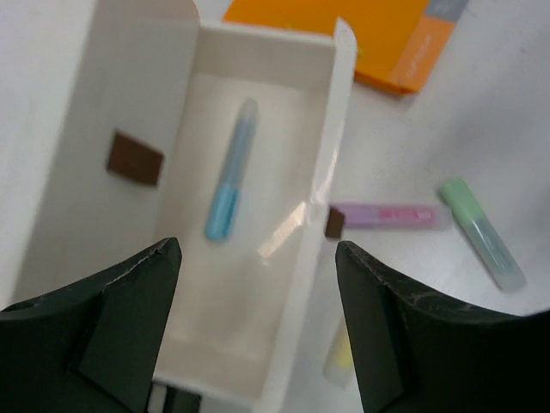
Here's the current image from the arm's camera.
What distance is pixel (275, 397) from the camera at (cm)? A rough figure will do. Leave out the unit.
18
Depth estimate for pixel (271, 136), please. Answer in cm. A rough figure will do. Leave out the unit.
28
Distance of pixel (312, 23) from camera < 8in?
no
